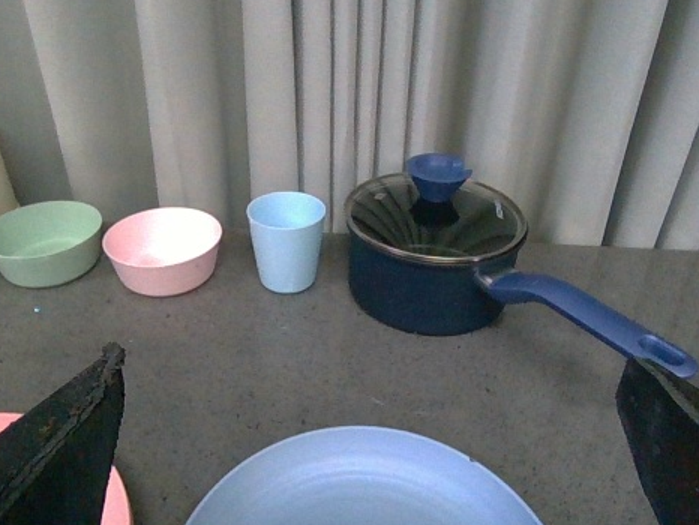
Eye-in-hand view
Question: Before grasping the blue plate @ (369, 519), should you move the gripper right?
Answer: Yes.

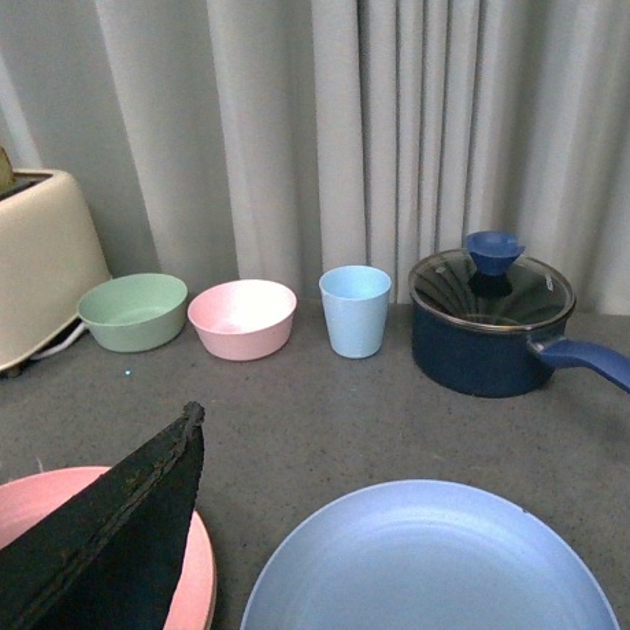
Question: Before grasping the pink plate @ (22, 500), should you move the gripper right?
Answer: No.

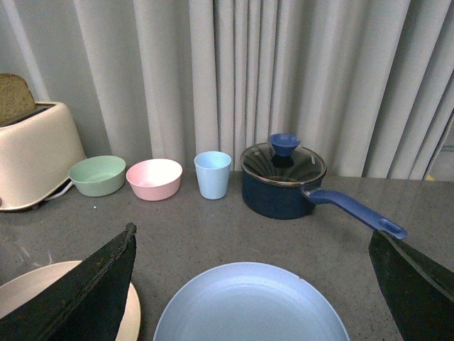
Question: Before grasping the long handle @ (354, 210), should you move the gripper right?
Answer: Yes.

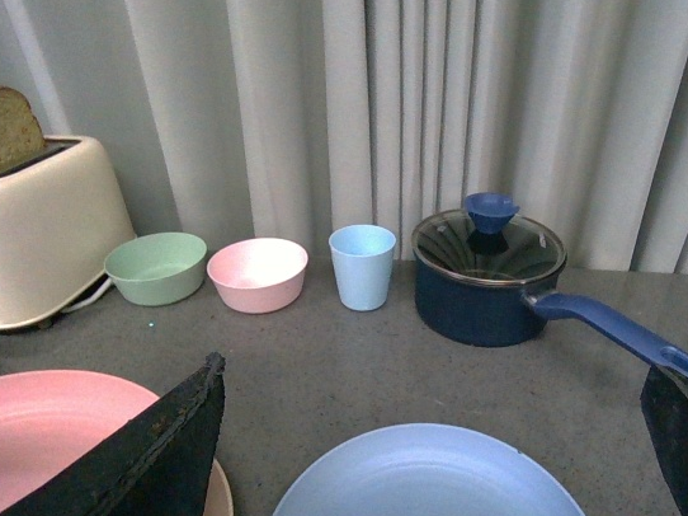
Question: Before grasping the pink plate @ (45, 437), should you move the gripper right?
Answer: No.

